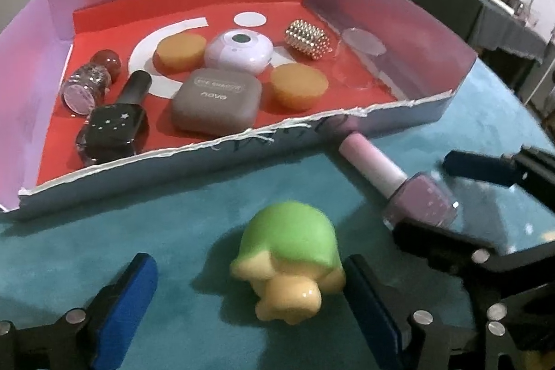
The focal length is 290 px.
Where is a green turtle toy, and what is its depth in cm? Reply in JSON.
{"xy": [289, 255], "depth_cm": 9.6}
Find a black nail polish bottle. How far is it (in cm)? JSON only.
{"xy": [115, 130], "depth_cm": 13.0}
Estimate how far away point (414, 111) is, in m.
0.15
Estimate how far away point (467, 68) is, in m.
0.15
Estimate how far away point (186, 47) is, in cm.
19.0
